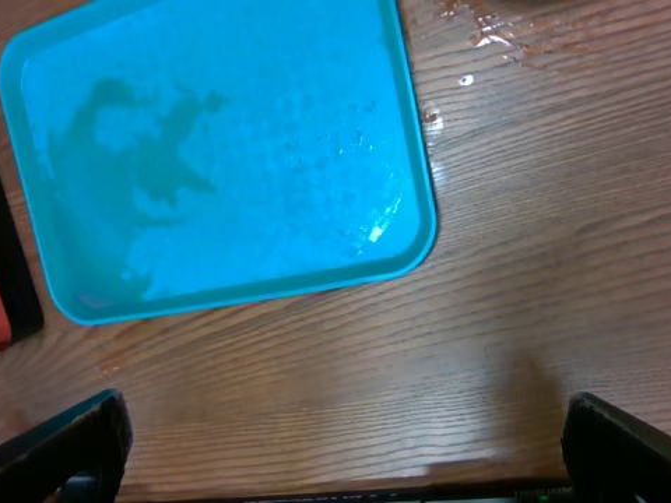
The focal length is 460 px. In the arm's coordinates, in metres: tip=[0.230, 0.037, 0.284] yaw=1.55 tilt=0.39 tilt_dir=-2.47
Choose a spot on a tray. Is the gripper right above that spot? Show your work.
Tray: at (215, 134)
Spot straight below the gripper: (435, 246)
Gap right in the image: about -0.201 m
Gap up in the image: about 0.096 m
Image right, in the arm's axes = (cos(yaw), sin(yaw)) = (cos(1.55), sin(1.55)) = (0.021, 1.000)
Image up, in the arm's axes = (-sin(yaw), cos(yaw)) = (-1.000, 0.021)
Move = gap right * image right + gap up * image up = -0.201 * (0.021, 1.000) + 0.096 * (-1.000, 0.021) = (-0.100, -0.199) m
New position = tip + move = (0.230, 0.037) + (-0.100, -0.199) = (0.130, -0.162) m
Length of the move = sqrt((-0.100)^2 + (-0.199)^2) = 0.223 m
Lined up (within 0.02 m)? 0.223 >= 0.02, so no
